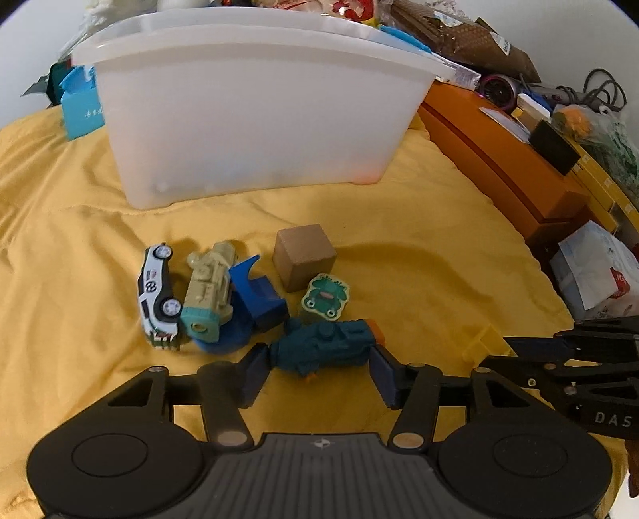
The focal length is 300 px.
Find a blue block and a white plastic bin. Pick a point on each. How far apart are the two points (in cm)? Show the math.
Blue block: at (267, 309), depth ≈ 14.6 cm
White plastic bin: at (216, 100), depth ≈ 14.7 cm
Difference in the image plane ≈ 12.9 cm
Depth difference = 14.7 − 14.6 = 0.1 cm
Distance = √(difference in the image plane² + depth difference²) = √(12.9² + 0.1²) = 12.9 cm
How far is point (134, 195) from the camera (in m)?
0.18
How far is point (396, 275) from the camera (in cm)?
21.2
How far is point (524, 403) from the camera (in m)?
0.07
